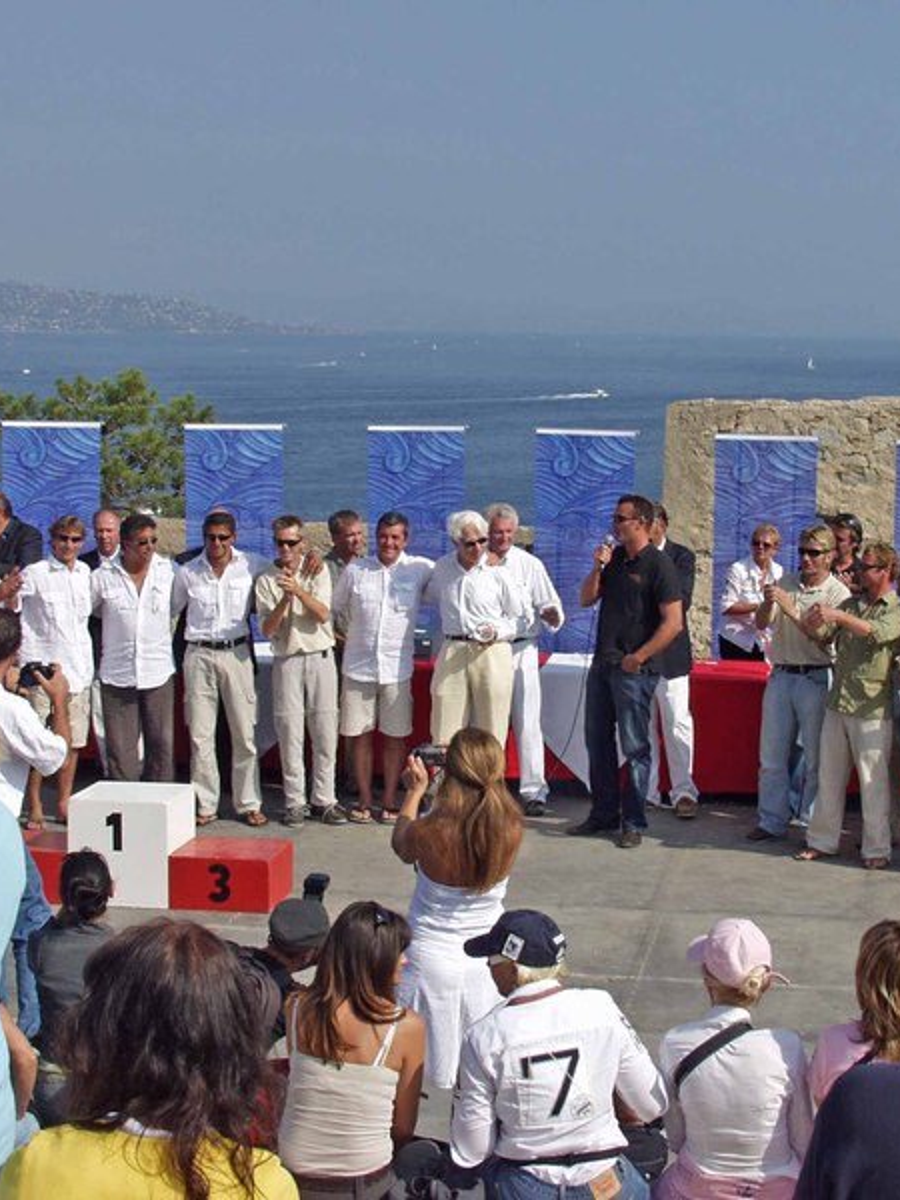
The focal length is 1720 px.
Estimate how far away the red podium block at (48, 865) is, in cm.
855.5
